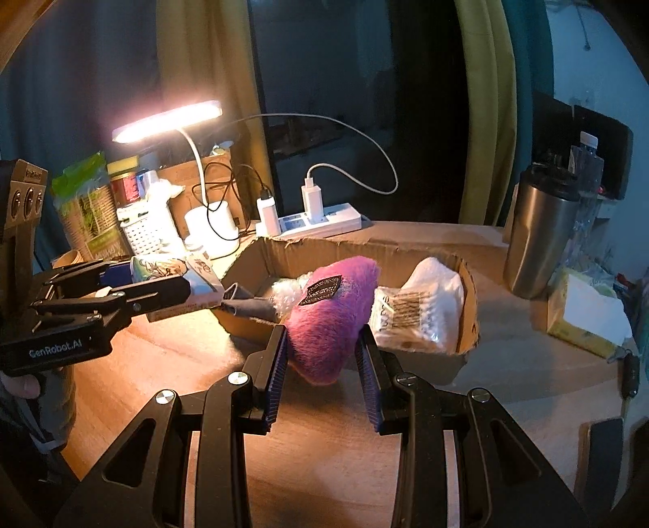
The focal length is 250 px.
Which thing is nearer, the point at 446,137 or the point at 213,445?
the point at 213,445

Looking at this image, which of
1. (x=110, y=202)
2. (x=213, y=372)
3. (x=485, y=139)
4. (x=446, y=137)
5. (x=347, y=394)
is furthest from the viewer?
(x=446, y=137)

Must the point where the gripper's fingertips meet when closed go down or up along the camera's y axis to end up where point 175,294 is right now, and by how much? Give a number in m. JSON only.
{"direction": "up", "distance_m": 0.019}

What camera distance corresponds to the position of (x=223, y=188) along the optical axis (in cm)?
45.6

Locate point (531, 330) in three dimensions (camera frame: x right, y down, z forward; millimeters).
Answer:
(258, 79, 217)

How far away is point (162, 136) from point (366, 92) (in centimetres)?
61.3

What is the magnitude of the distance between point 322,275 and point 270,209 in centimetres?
28.4

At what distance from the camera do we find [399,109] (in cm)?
67.7

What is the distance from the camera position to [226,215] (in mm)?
444

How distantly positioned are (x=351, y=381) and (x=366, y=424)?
4.8cm

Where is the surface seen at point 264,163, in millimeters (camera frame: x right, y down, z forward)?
(-130, -234, 530)

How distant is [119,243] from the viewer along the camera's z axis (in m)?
0.373

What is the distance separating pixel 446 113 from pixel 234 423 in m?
0.946

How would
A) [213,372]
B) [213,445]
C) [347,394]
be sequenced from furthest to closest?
[213,372], [347,394], [213,445]

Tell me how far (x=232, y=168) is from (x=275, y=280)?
250 mm

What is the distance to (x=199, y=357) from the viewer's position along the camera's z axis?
26.2 cm

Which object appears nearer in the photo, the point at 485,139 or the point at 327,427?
the point at 327,427

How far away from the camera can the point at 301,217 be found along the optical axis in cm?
46.2

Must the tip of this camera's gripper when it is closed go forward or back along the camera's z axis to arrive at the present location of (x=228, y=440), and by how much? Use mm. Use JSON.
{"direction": "back", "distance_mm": 79}

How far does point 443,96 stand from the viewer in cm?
63.1

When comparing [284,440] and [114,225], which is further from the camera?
[114,225]

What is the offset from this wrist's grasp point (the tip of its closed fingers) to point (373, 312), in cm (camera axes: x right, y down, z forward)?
(5.1, 1.0, 11.3)

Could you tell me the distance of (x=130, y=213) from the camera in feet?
1.163

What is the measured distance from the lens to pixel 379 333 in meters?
0.223

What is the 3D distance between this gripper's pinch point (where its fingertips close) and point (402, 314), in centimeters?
11.8

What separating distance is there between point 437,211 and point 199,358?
0.891m

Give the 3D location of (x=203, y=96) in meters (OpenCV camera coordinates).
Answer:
(-0.280, -0.401, 0.446)
